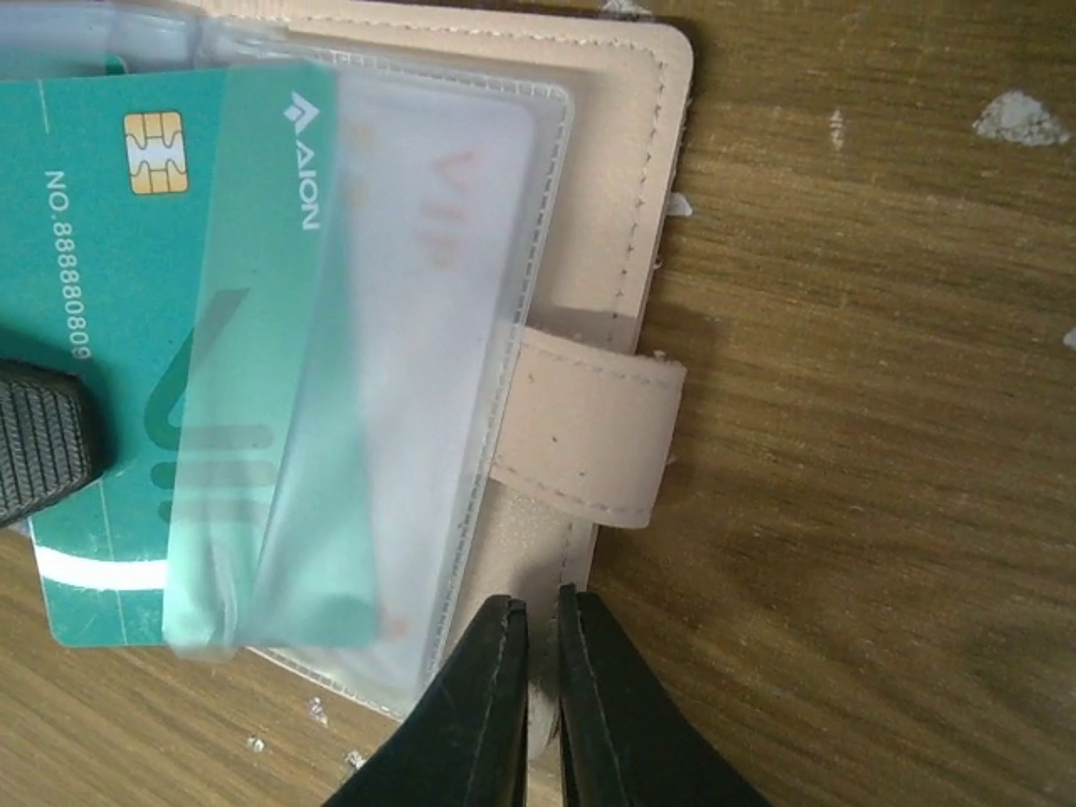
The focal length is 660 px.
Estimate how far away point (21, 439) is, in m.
0.091
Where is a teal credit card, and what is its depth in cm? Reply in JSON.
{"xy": [162, 214], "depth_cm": 9.3}
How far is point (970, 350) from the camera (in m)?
0.077
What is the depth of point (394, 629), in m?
0.100
